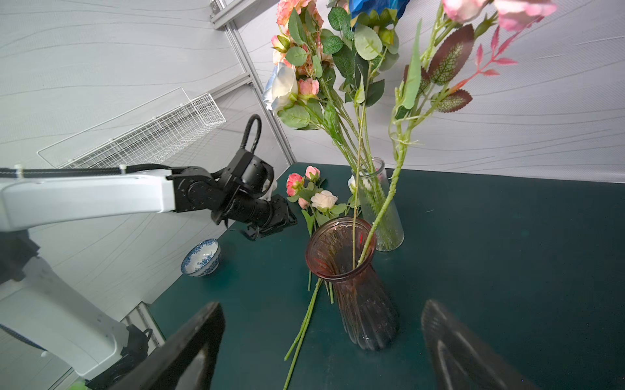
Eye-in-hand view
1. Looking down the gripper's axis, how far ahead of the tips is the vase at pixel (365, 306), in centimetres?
Around 15.8 cm to go.
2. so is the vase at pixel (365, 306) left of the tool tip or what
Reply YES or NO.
NO
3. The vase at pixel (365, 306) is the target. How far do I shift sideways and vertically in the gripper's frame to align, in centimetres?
Move the gripper 6.8 cm to the right and 20.2 cm down.
